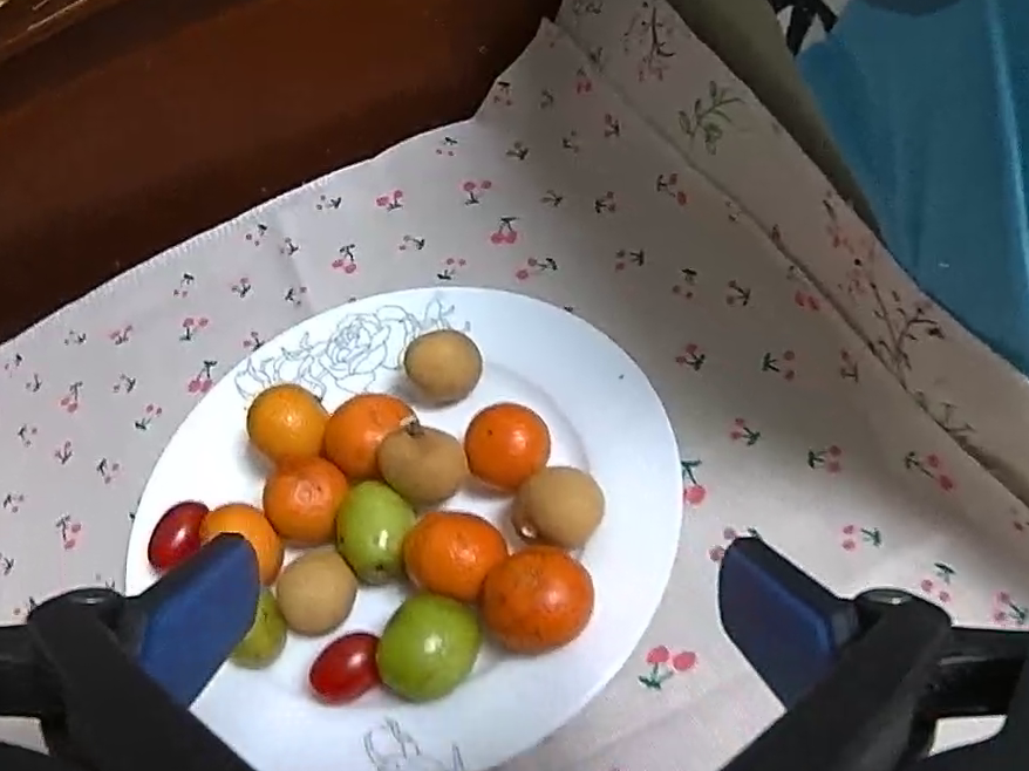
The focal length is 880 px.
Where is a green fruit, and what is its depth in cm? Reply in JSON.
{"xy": [430, 642], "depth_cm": 24.6}
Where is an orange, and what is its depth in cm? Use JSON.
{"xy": [450, 552], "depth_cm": 26.2}
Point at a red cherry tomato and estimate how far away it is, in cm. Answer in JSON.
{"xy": [346, 663], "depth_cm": 25.9}
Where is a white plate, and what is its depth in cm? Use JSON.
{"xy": [547, 362], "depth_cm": 33.2}
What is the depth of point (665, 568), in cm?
25.9
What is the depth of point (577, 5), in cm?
40.9
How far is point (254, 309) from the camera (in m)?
0.409
